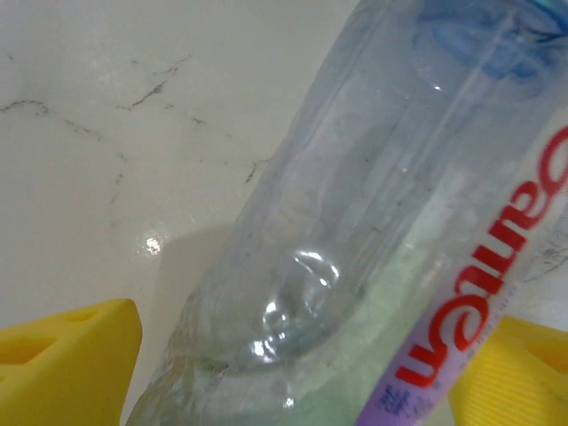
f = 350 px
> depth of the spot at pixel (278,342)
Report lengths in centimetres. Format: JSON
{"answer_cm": 11.1}
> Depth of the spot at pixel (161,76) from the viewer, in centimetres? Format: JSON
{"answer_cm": 10.5}
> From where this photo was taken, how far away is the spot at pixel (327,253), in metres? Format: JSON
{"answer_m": 0.111}
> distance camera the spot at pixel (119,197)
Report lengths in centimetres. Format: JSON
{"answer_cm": 10.9}
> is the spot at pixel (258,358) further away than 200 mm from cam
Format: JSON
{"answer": false}
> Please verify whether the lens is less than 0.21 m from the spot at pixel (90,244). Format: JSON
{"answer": true}
